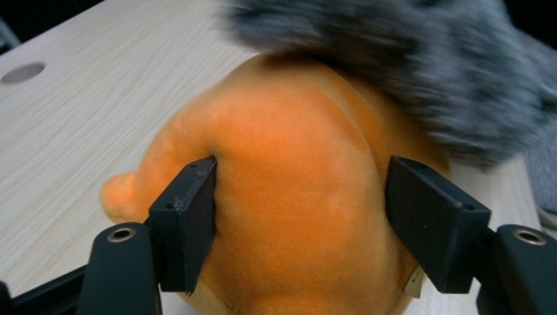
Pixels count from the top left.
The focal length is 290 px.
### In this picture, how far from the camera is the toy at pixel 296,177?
That's 82 mm.

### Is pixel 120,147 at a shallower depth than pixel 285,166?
No

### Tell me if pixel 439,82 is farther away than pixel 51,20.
No

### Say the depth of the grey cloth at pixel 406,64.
I'd say 90 mm.

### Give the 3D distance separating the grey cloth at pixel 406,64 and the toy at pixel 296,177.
~51 mm

